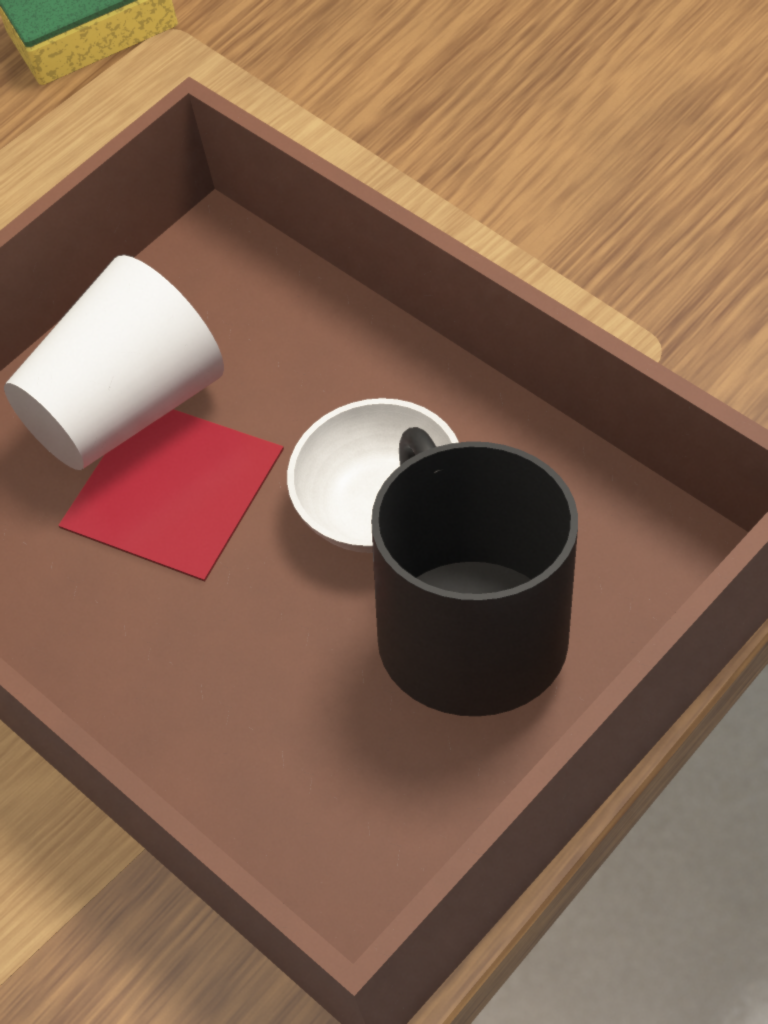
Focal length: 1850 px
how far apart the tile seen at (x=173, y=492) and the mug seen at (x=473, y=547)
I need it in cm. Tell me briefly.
Looks like 16.1 centimeters.
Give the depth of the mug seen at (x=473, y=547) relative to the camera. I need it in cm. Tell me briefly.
I'd say 83.8 centimeters.
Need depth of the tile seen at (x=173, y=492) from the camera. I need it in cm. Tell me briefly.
90.6 centimeters.
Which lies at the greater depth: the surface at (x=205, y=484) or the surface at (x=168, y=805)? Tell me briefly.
That's the surface at (x=205, y=484).
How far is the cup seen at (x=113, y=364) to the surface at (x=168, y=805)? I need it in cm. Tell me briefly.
approx 23.4 centimeters
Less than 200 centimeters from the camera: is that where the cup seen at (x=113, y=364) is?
Yes.
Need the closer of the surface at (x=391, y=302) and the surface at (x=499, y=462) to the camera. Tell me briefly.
Going with the surface at (x=499, y=462).
